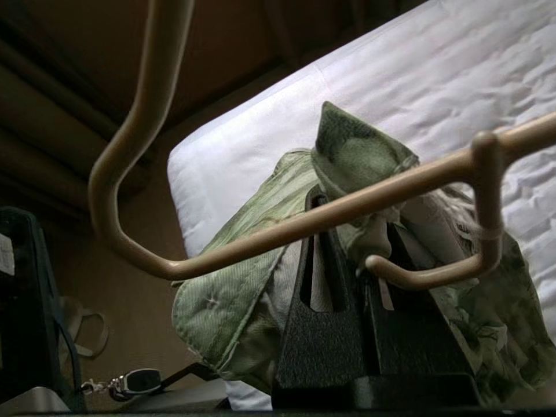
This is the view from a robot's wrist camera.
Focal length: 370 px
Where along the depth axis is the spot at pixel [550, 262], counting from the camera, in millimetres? Roughly 495 millimetres.
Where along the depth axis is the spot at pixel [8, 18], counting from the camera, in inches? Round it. Roughly 43 inches.
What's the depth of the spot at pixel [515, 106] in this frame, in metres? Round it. Roughly 0.61 metres.
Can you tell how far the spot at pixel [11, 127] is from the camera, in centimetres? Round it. Roughly 118 centimetres.
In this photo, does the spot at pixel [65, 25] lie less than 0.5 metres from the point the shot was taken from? No.
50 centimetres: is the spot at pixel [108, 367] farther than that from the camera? Yes.
